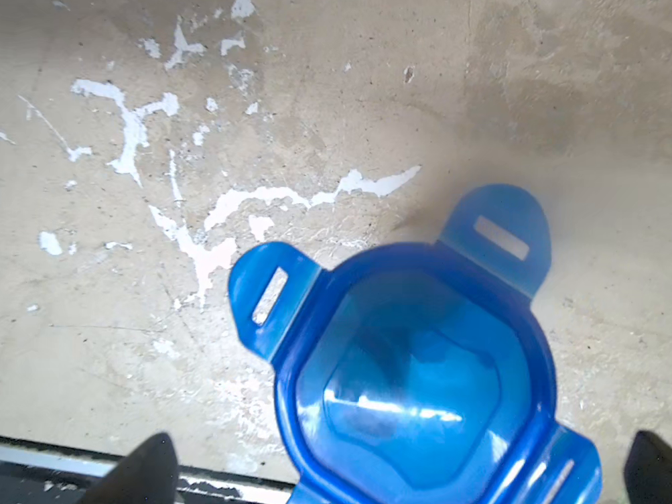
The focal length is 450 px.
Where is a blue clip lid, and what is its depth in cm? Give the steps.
Pixel: (413, 387)
Endpoints: (275, 414), (550, 352)
Span in pixels = √((550 − 275)² + (414 − 352)²) = 282 px
Physical span ≈ 8.5 cm
Distance = focal length × physical span ÷ span in pixels = 450 × 8.5 ÷ 282 = 13.6 cm
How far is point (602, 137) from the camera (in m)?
0.272
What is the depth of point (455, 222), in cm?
13.6
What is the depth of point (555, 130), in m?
0.273
